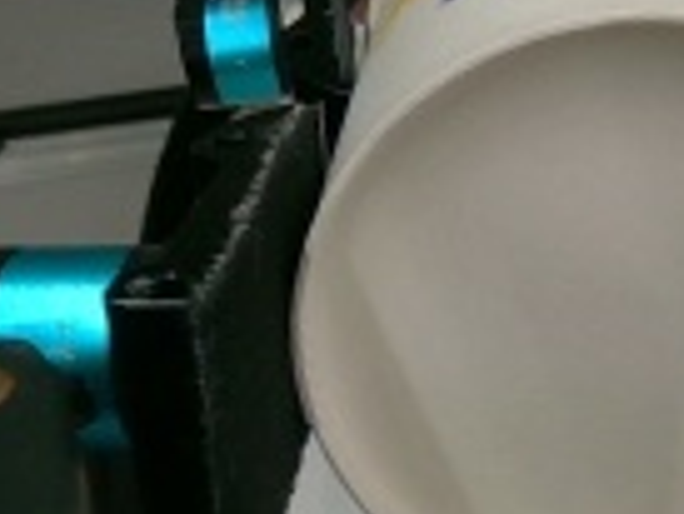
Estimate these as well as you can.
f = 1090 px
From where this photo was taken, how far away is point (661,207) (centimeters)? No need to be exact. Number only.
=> 8
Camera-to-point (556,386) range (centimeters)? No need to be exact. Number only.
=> 8
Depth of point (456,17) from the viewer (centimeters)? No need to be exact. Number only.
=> 9
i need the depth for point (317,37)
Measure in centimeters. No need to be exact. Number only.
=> 15
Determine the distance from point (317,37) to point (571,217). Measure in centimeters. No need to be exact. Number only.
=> 8
